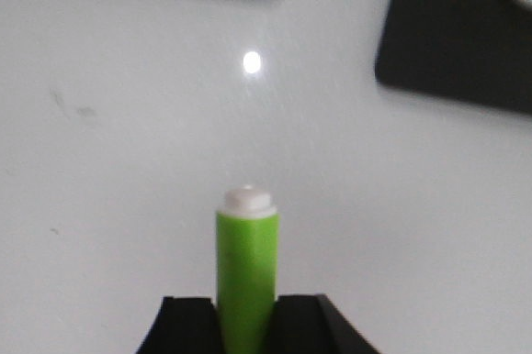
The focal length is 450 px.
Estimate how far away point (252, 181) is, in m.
0.23
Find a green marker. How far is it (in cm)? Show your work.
Pixel: (247, 217)
Edges: (219, 313), (270, 313)
Size in the image = 270 - 219 = 51 px
Actual size ≈ 1.2 cm
Distance = focal length * actual size / size in the image = 450 * 1.2 / 51 = 10.6 cm
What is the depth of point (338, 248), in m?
0.22
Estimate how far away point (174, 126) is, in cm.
24.3
